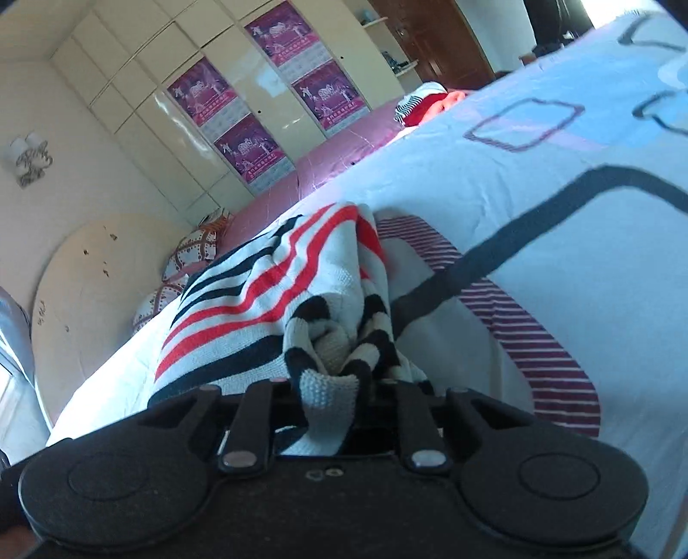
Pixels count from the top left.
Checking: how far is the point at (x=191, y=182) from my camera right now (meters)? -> I'd say 2.335 m.
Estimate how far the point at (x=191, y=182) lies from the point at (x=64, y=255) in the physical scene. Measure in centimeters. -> Close to 140.5 cm.
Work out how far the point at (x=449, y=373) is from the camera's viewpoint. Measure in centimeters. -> I'd say 15.7 cm.
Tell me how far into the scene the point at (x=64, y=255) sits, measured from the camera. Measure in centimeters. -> Looks like 114.3 cm.
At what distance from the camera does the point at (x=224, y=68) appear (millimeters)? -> It's roughly 1872 mm from the lens.
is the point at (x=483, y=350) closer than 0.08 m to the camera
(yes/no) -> no
